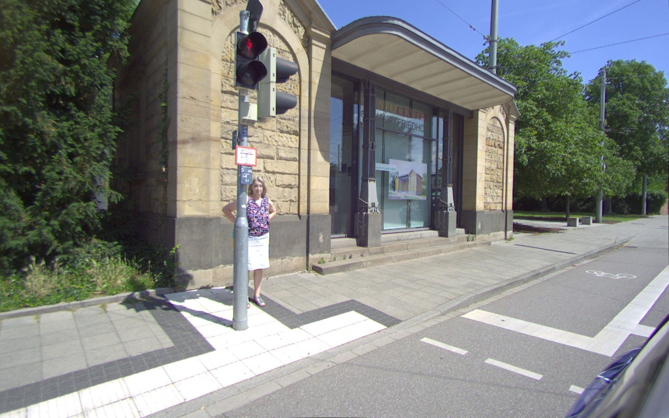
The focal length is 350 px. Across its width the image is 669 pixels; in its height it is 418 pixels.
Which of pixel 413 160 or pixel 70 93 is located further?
pixel 413 160

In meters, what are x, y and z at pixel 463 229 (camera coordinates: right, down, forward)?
(4.23, 0.75, 10.92)

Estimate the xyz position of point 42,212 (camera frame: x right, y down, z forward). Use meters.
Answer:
(-3.89, 0.10, 4.68)

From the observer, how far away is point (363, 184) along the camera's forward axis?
779 cm

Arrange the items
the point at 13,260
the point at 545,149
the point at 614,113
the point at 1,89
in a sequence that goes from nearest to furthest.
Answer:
the point at 1,89, the point at 13,260, the point at 545,149, the point at 614,113

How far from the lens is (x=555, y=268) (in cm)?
793

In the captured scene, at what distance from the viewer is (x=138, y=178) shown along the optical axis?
20.7ft

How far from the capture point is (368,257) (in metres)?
7.15

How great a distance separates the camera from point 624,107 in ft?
94.6

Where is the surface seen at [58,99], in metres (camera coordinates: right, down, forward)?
(-4.52, -1.69, 5.76)

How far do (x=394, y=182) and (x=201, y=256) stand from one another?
5491 millimetres

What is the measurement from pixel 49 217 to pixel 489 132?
38.2 feet

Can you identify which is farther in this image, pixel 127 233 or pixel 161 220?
pixel 127 233

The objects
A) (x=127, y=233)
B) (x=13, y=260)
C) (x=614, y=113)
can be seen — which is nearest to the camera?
(x=13, y=260)

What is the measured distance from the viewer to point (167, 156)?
521 centimetres

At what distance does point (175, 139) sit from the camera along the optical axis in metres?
4.94

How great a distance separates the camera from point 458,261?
795cm

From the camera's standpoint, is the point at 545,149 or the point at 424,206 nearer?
the point at 424,206

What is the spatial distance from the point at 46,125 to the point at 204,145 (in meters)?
2.07

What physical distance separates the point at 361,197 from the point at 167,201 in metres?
4.09

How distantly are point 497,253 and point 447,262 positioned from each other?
88.2 inches

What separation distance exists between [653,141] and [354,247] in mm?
36174

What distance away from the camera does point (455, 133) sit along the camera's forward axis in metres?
11.4
